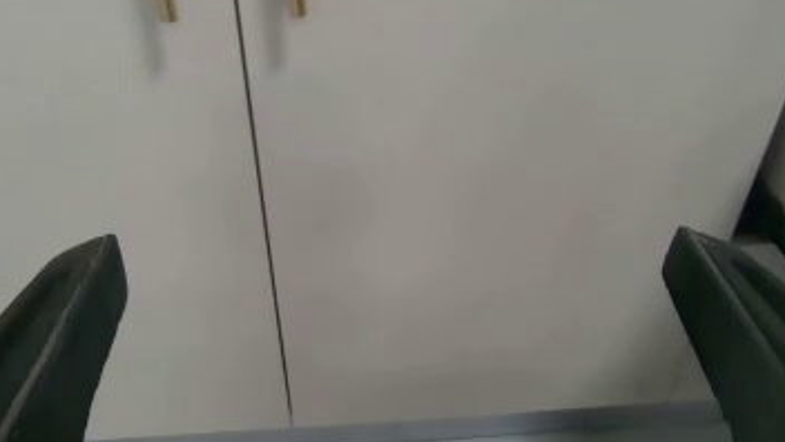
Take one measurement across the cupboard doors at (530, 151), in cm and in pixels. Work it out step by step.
Actual span ≈ 38.9 cm
Edges: (259, 151), (757, 151)
Apparent span = 757 - 259 = 498 px
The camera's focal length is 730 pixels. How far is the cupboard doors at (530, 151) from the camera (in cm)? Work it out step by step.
Distance from the camera = focal length * actual span / apparent span = 730 * 38.9 / 498 = 57.0 cm
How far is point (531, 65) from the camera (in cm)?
50.6
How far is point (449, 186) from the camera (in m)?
0.57
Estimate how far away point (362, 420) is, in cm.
76.1
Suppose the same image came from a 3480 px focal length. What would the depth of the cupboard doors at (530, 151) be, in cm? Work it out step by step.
Distance from the camera = focal length * actual span / apparent span = 3480 * 38.9 / 498 = 271.8 cm
